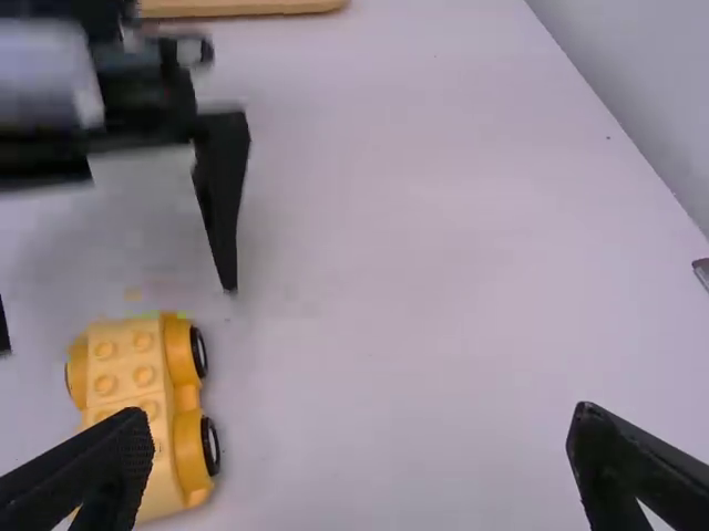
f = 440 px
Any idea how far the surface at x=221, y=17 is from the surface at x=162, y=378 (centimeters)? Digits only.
34.4
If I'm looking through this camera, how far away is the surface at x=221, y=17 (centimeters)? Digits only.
39.1
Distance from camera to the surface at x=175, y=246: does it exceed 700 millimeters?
no
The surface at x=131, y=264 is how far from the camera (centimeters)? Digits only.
26.1
